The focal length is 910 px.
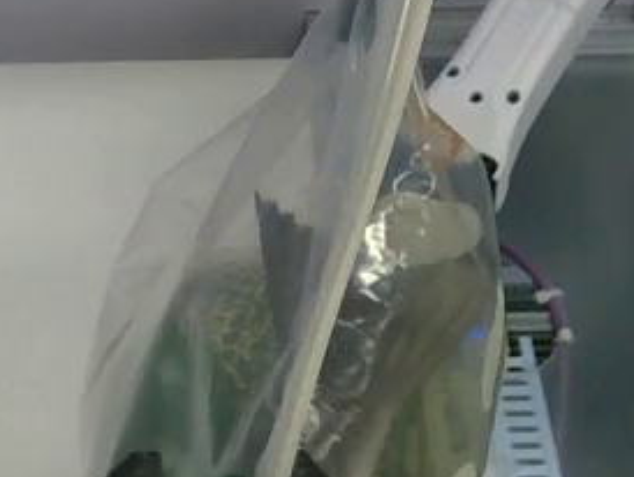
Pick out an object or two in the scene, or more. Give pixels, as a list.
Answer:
- pale zip strip (366, 191)

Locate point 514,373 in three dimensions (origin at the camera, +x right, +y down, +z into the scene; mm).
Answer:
(127, 88, 595)

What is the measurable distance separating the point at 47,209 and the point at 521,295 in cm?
34.0

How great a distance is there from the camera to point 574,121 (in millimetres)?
743

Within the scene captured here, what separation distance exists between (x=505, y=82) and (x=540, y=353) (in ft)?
0.634

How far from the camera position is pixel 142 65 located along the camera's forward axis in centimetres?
75.4

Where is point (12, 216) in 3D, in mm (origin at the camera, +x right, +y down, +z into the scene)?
(-221, -17, 646)

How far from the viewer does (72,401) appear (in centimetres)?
55.4

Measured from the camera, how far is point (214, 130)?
2.338ft

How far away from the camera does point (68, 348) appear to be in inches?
22.80

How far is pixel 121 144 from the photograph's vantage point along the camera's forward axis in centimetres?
69.7

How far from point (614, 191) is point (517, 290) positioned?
127 mm

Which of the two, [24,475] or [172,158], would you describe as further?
[172,158]

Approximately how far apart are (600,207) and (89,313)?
0.375 m

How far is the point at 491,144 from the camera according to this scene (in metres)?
0.489

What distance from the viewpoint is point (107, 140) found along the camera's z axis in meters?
0.700
